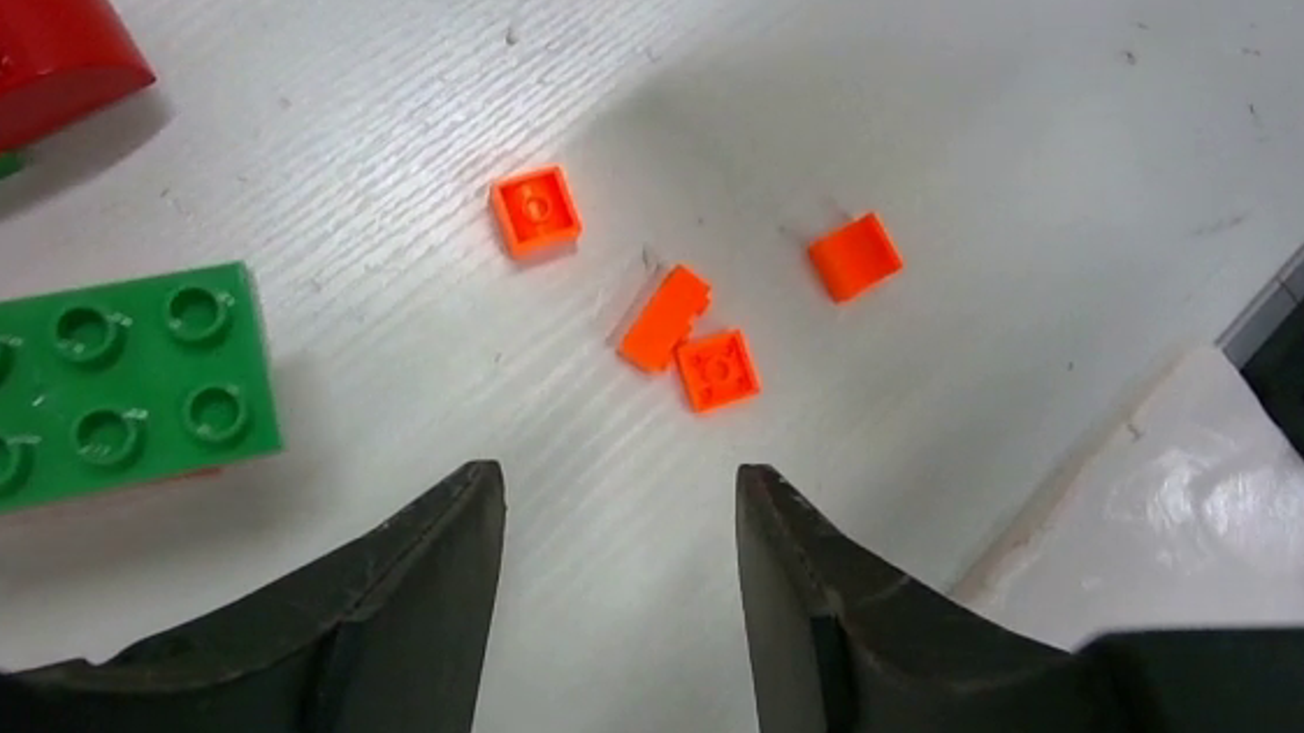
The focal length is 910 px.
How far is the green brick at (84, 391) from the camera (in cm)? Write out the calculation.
Physical size ≈ 3.0 cm
Endpoints: (67, 294), (102, 488)
Size in pixels = √((102 − 67)² + (488 − 294)²) = 197 px
Depth = focal length × physical size / size in pixels = 910 × 3.0 / 197 = 13.9 cm
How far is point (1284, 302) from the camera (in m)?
0.254
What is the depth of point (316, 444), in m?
0.191
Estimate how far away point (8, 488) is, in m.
0.133
